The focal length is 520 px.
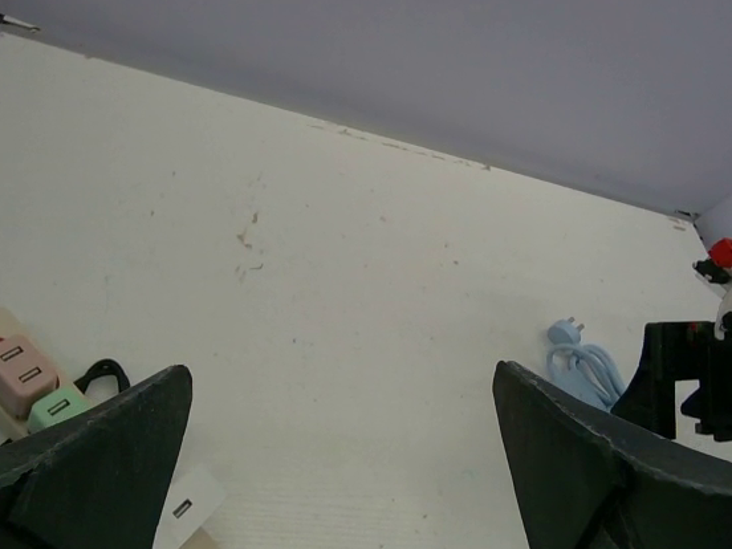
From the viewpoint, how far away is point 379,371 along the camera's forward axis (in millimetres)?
527

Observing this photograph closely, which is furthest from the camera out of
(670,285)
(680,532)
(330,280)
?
(670,285)

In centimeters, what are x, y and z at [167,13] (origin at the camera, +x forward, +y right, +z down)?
(63.1, -24.1, -31.7)

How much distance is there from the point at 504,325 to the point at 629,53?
1.370ft

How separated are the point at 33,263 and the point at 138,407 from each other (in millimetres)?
431

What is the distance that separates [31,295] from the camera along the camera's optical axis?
445 millimetres

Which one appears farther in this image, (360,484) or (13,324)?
(360,484)

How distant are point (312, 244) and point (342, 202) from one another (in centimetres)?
8.5

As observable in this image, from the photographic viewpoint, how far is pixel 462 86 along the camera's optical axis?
2.402 ft

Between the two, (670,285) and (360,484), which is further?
(670,285)

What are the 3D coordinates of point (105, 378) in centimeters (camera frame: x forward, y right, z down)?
(42.8, -21.7, 8.7)

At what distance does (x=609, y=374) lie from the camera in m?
0.598

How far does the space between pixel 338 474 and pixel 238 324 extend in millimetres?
169

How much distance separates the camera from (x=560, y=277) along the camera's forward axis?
715 mm

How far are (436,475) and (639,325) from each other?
41.4 cm

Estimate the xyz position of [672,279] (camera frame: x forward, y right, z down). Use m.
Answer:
(0.818, 0.493, 0.008)

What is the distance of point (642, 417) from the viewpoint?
0.451 meters

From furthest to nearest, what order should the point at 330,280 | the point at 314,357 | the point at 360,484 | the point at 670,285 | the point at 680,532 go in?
the point at 670,285
the point at 330,280
the point at 314,357
the point at 360,484
the point at 680,532

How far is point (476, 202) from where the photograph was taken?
74.1 centimetres

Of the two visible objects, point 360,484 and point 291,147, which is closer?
point 360,484

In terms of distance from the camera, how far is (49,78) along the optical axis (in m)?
0.585

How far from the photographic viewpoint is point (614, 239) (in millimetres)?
818

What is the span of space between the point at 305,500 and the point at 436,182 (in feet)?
1.531
